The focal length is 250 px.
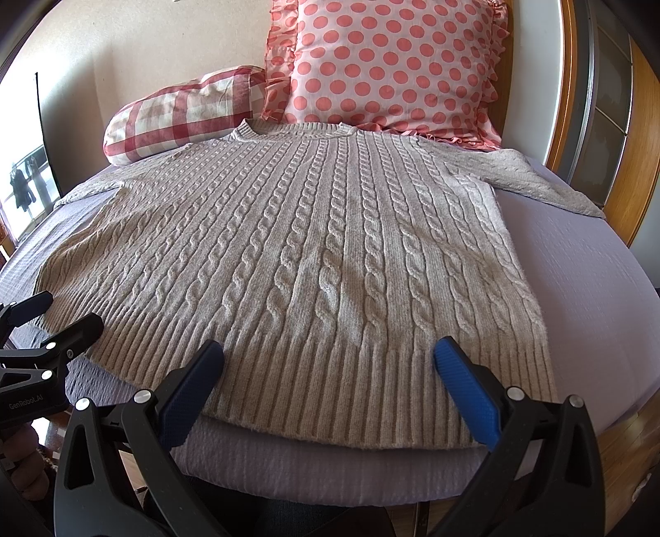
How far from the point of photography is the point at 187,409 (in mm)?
70

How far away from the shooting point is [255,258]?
0.542 ft

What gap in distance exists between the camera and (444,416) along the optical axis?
93mm

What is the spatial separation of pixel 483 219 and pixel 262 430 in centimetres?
23.5

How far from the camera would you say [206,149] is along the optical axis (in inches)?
14.99

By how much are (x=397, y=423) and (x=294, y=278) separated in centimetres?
9.9

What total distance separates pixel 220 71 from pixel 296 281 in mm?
495

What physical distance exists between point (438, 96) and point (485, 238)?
364 mm

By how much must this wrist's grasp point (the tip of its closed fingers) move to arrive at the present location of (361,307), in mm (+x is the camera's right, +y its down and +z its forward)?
(18, -16, 7)

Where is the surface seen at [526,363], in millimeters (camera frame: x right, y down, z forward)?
(113, 53, 103)

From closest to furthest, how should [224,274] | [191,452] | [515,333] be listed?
[191,452] → [515,333] → [224,274]

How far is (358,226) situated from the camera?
193mm

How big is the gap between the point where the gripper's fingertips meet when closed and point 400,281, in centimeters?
5.6

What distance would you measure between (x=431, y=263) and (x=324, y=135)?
0.331 m

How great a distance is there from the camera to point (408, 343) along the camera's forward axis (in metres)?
0.121

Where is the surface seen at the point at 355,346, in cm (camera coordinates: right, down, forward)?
(1.4, 3.8, 12.0)

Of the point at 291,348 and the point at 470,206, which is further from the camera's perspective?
the point at 470,206

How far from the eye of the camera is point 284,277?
6.01 inches

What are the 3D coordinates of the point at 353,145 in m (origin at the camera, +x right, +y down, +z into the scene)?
(0.040, -0.183, 0.348)

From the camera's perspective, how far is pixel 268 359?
116 mm

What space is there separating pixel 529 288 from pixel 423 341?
0.331 feet

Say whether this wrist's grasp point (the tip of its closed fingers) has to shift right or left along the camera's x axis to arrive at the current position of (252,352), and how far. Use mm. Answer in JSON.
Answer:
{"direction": "left", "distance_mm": 38}

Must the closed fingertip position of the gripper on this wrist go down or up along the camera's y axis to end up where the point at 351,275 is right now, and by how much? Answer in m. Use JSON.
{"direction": "up", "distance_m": 0.032}

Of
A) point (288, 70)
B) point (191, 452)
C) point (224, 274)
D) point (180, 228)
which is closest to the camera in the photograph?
point (191, 452)

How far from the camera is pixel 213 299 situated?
0.459 ft

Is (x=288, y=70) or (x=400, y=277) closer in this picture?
(x=400, y=277)
